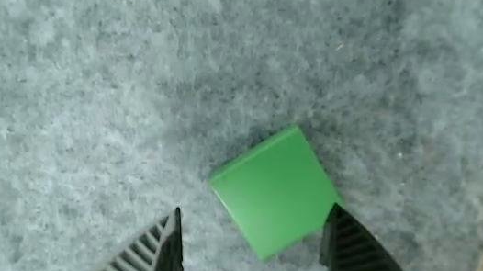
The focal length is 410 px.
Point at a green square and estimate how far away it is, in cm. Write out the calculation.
Pixel: (274, 188)
Edges: (233, 220), (321, 166)
Span in pixels = √((321 − 233)² + (220 − 166)²) = 103 px
Actual span ≈ 3.5 cm
Depth = focal length × actual span ÷ span in pixels = 410 × 3.5 ÷ 103 = 13.9 cm
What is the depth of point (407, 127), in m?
0.15
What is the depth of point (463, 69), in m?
0.14
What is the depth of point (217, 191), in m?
0.14
